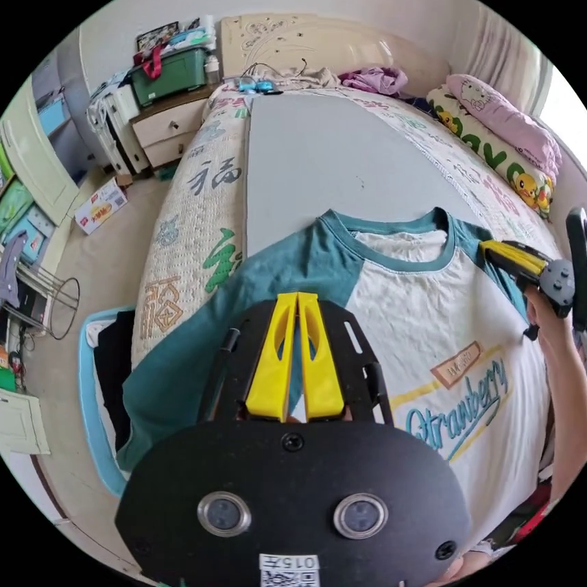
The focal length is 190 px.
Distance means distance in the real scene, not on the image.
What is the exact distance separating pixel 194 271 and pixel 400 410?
0.270 meters

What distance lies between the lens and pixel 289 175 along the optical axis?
270 millimetres

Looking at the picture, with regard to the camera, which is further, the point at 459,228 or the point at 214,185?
the point at 214,185

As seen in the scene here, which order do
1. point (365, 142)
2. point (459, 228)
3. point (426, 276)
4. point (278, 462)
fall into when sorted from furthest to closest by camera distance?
point (365, 142) > point (459, 228) > point (426, 276) > point (278, 462)

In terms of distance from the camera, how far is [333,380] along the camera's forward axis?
0.226ft

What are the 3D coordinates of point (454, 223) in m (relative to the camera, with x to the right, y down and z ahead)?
(0.258, -0.112, 0.232)

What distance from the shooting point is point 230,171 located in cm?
30.4

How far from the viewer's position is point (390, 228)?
0.736ft

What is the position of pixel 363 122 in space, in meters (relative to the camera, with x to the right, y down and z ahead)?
(0.212, -0.527, 0.428)

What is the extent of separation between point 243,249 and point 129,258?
943mm

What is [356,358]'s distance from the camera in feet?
0.252

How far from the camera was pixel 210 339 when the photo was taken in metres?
0.178

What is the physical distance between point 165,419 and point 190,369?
0.201ft

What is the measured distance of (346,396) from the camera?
63 mm

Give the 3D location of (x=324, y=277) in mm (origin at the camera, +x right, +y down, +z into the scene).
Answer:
(30, -16, 189)

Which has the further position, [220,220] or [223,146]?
[223,146]

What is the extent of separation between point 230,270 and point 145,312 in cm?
12.5

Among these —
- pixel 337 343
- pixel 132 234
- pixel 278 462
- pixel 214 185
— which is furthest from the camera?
pixel 132 234

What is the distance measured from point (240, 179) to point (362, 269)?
0.255 m

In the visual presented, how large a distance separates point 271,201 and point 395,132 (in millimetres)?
536

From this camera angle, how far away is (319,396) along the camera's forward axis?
0.064 metres

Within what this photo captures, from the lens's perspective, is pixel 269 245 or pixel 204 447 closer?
pixel 204 447

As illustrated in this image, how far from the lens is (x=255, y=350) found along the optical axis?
82 mm
